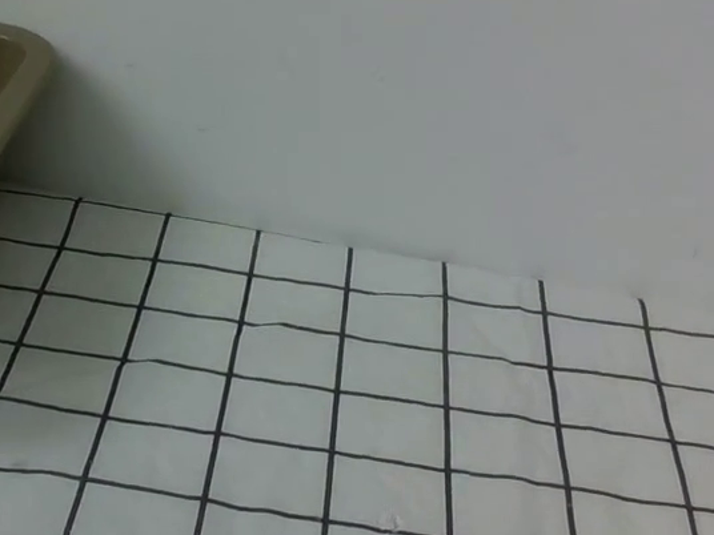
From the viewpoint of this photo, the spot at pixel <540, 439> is 528 millimetres away.
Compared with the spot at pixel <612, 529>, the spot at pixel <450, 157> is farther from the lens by 112 millimetres.
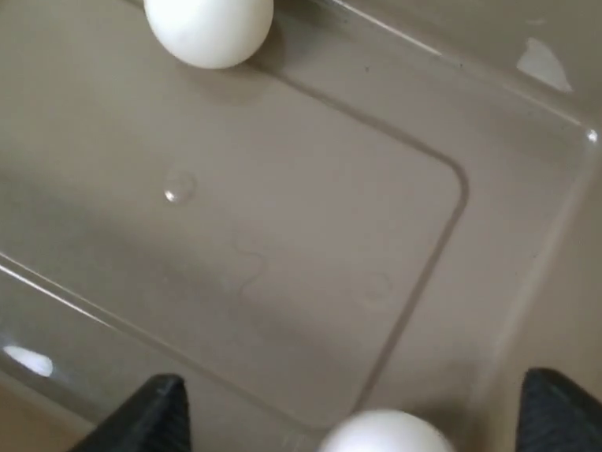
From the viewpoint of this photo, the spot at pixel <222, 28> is 219 millimetres away.
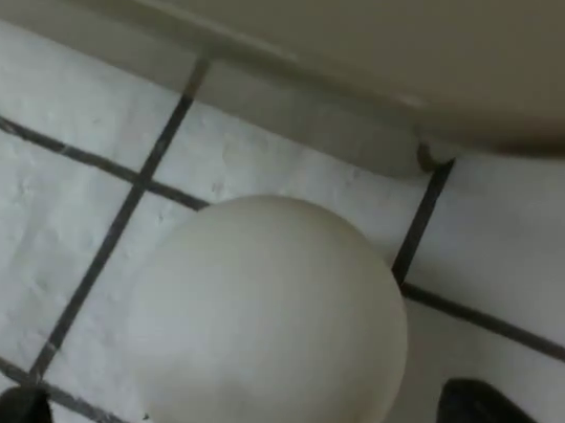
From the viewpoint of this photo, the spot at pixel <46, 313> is 159 millimetres away.
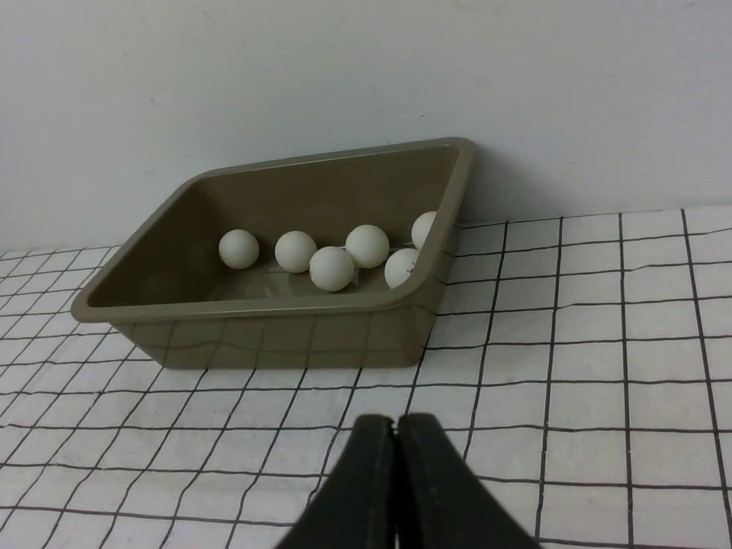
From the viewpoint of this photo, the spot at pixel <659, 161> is 560 millimetres away.
